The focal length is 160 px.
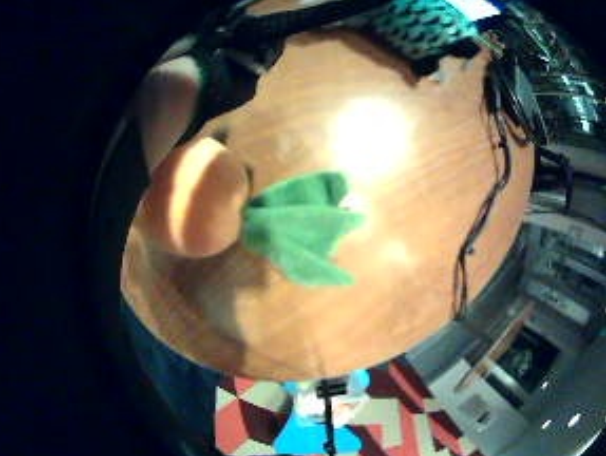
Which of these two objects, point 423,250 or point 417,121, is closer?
point 417,121

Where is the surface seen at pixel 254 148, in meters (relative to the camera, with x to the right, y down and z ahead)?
(-0.032, -0.049, 0.096)

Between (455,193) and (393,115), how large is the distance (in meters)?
0.088

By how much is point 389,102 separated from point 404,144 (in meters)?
0.034

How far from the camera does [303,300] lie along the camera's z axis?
12.2 centimetres

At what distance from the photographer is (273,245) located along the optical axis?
0.346 feet

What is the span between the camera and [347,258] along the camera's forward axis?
0.371 feet

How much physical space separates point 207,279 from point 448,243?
21.7 centimetres

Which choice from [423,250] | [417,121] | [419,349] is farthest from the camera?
[419,349]

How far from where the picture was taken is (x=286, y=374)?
5.88 inches

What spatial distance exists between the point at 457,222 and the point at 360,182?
0.109 meters

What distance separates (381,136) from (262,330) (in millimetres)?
185

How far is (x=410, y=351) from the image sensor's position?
63.45 inches

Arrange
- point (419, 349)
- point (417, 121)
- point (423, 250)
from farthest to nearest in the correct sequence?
1. point (419, 349)
2. point (423, 250)
3. point (417, 121)

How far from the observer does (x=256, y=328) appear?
130 millimetres

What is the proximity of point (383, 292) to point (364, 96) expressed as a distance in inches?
6.22

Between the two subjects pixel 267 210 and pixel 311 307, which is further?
pixel 311 307

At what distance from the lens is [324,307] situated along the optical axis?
0.124 m

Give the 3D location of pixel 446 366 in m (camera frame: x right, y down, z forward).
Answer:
(2.564, 2.716, 1.495)

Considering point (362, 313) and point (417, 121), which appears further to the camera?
point (362, 313)

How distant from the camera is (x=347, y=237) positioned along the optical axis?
0.109 m

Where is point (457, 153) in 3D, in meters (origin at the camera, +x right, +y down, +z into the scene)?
(0.129, -0.072, 0.090)

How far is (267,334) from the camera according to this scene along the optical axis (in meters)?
0.132
